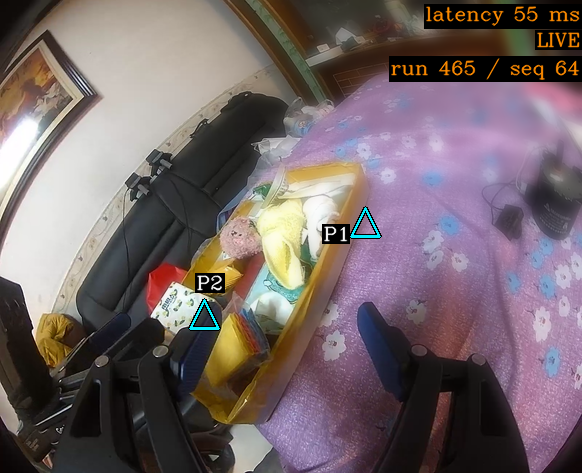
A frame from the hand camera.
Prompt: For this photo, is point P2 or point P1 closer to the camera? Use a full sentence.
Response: Comparing how far point P2 and point P1 are from the camera, the nearer is point P2.

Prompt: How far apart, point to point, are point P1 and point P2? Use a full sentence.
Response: Point P2 lies at a distance from point P1 of about 20.1 cm.

